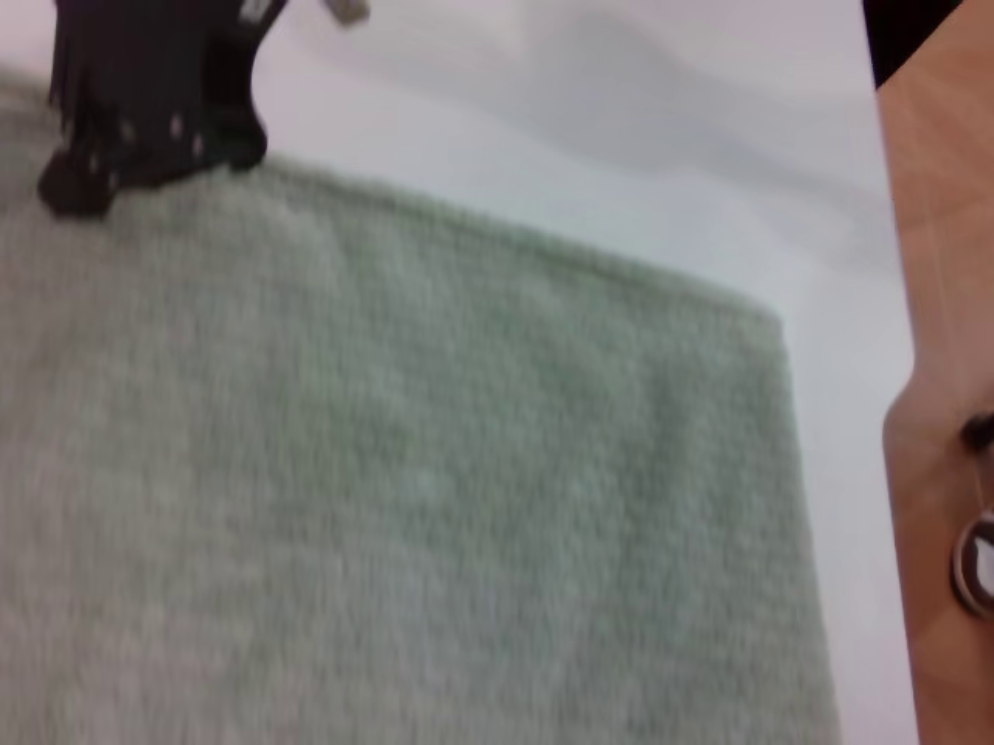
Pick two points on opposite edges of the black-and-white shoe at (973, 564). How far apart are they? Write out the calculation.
Actual size ≈ 12.9 cm
Opposite edges: (973, 523), (973, 612)
Apparent size = 612 − 523 = 89 px
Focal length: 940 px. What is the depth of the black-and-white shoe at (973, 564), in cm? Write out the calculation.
Depth = focal length × actual size / apparent size = 940 × 12.9 / 89 = 136.2 cm
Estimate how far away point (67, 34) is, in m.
0.307
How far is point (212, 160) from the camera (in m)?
0.303
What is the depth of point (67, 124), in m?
0.318
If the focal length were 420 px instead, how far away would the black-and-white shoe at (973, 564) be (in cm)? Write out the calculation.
Depth = focal length × actual size / apparent size = 420 × 12.9 / 89 = 60.9 cm
